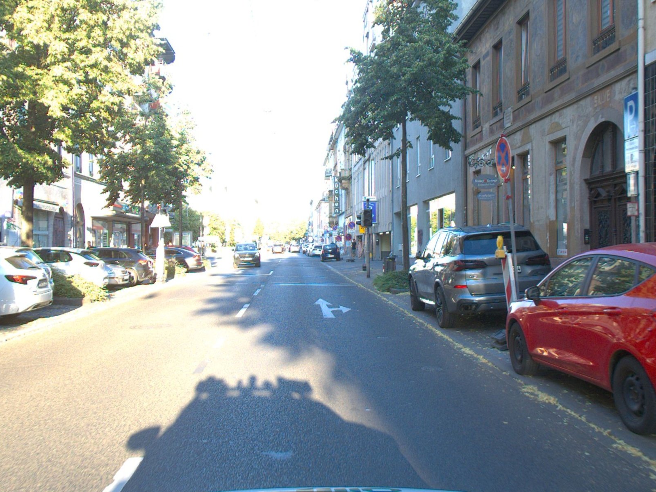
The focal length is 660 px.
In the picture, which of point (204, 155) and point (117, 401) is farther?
point (204, 155)

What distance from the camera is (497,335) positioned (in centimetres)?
984

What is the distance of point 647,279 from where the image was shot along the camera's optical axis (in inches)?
220

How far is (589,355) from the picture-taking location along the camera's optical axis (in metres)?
6.31

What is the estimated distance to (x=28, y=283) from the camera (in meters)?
13.1

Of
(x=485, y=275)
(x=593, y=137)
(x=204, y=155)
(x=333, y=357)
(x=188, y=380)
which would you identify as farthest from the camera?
(x=204, y=155)

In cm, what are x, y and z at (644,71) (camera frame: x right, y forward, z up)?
(612, 1291, 320)

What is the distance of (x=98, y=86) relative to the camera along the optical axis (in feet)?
61.1

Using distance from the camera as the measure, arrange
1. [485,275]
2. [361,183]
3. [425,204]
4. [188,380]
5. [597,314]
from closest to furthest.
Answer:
[597,314] < [188,380] < [485,275] < [425,204] < [361,183]

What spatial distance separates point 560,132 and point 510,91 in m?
4.19

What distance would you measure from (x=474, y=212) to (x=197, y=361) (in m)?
18.3

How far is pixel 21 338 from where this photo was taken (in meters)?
11.4

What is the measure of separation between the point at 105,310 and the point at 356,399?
11121 millimetres

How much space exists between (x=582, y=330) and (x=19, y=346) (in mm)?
8544

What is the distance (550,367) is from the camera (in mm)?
8082

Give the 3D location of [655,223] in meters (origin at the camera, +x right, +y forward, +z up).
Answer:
(6.22, 12.69, 0.40)

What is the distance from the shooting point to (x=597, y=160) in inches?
620

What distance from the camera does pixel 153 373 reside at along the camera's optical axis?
7760 millimetres

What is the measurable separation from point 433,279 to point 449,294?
480 millimetres

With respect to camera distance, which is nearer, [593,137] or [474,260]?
[474,260]

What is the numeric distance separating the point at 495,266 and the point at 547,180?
7.58 metres

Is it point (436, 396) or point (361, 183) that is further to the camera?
point (361, 183)

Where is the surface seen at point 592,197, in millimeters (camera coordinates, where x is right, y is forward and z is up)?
(6215, 15683, 1101)
